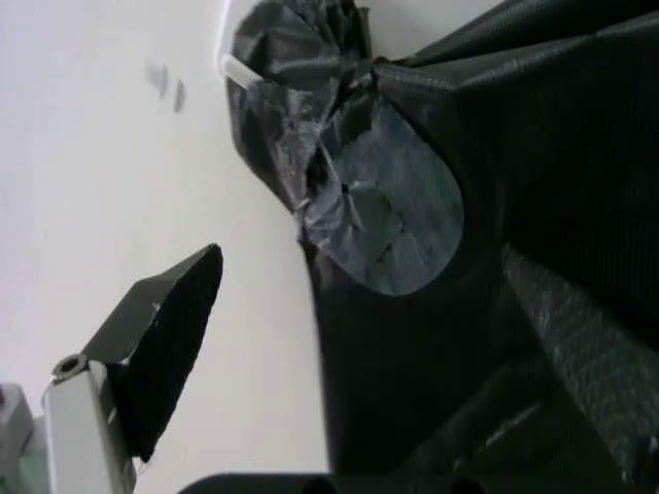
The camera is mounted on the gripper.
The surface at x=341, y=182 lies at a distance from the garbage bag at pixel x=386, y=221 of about 20 mm.
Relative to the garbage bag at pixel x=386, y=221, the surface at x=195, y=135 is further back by 85 mm.
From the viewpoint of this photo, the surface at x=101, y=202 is 265 mm away.
